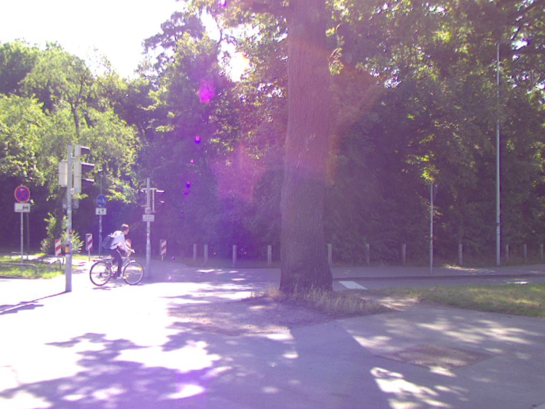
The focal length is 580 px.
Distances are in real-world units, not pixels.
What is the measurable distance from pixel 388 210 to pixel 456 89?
6903mm

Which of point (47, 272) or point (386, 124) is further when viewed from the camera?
point (386, 124)

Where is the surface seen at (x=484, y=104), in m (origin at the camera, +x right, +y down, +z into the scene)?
(7.74, -3.54, 23.25)

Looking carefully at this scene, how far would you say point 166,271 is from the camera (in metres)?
22.0

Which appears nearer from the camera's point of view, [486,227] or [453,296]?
[453,296]

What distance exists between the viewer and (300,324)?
8.76 metres

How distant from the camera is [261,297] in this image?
11356 millimetres

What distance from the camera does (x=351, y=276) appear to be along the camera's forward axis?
20.6 m

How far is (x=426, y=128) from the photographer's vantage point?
25293mm

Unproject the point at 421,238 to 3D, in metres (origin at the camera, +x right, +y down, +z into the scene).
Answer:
(6.43, 1.45, 26.80)

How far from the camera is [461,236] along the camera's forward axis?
2885cm

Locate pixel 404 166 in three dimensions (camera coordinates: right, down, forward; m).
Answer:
(6.01, -1.68, 28.34)

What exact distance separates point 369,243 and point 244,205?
6.19 metres

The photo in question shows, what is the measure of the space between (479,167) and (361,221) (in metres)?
5.87

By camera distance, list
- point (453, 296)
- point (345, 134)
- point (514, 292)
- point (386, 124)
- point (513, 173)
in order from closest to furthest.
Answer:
point (453, 296) → point (514, 292) → point (345, 134) → point (386, 124) → point (513, 173)

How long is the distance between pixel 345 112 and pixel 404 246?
8.14 metres

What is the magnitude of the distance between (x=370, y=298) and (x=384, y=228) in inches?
619

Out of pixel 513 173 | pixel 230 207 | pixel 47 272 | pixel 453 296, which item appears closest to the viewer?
pixel 453 296

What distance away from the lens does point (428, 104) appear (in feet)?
73.3

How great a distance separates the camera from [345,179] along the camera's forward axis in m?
24.1

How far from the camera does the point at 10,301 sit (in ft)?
35.3

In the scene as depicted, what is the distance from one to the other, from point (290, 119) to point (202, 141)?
21056 millimetres

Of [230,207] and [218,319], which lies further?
[230,207]
